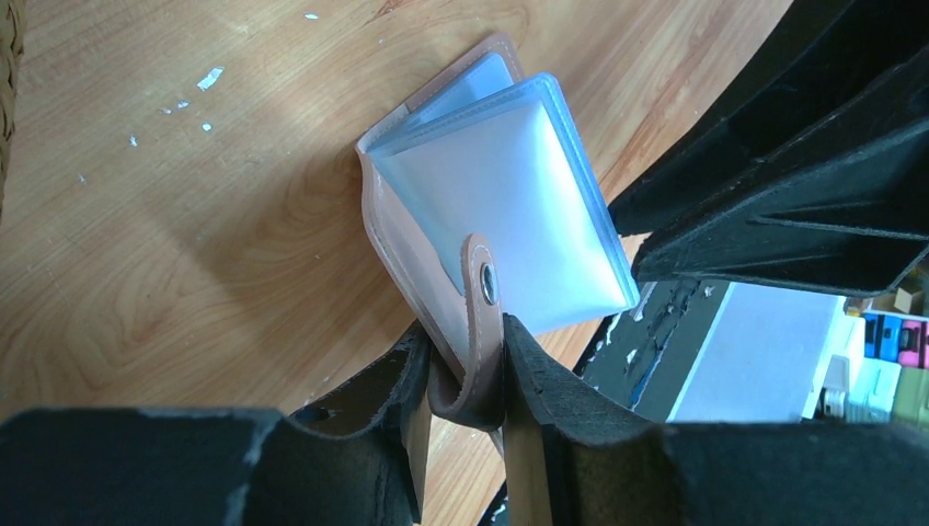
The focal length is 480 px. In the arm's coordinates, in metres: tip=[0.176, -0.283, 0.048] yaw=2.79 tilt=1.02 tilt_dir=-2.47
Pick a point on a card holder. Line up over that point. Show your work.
Card holder: at (476, 167)
Where the gripper would land: (396, 306)
Gap right in the picture ~ 0.000 m
Gap up in the picture ~ 0.048 m
Picture right, in the arm's axes = (cos(yaw), sin(yaw)) = (cos(2.79), sin(2.79)) = (-0.939, 0.344)
Picture up, in the arm's axes = (-sin(yaw), cos(yaw)) = (-0.344, -0.939)
Move = gap right * picture right + gap up * picture up = 0.000 * (-0.939, 0.344) + 0.048 * (-0.344, -0.939) = (-0.017, -0.045) m
New position = tip + move = (0.176, -0.283) + (-0.017, -0.045) = (0.159, -0.328) m
Length of the move = sqrt((-0.017)**2 + (-0.045)**2) = 0.048 m
Already lined up (within 0.02 m)? 0.048 >= 0.02, so no
